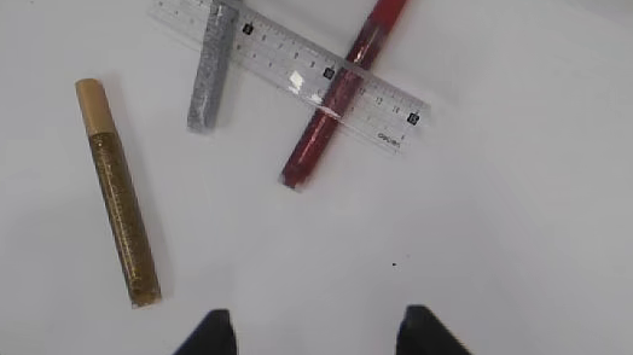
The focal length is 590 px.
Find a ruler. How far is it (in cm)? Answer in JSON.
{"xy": [383, 115], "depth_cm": 30.4}
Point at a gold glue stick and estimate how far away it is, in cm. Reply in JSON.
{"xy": [134, 250], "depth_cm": 32.4}
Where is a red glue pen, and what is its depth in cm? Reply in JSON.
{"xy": [370, 41], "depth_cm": 30.8}
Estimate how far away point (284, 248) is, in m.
0.324
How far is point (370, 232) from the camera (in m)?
0.317
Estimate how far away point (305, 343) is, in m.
0.320
